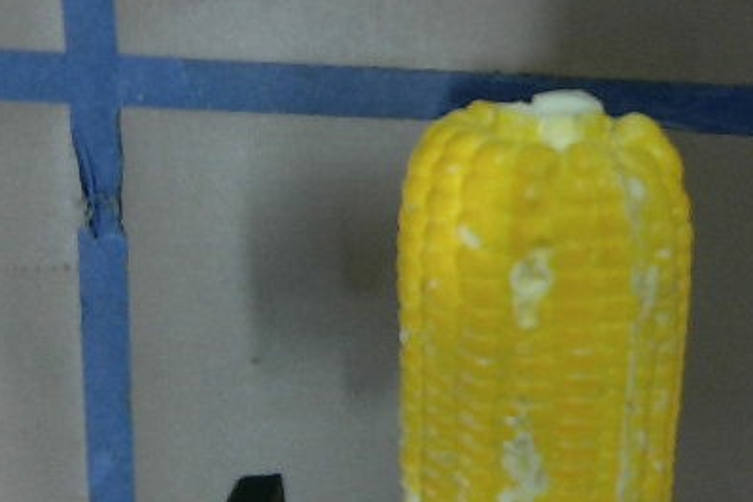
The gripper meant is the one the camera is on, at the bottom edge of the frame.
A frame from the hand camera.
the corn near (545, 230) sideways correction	0.002 m left
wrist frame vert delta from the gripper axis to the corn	0.052 m up
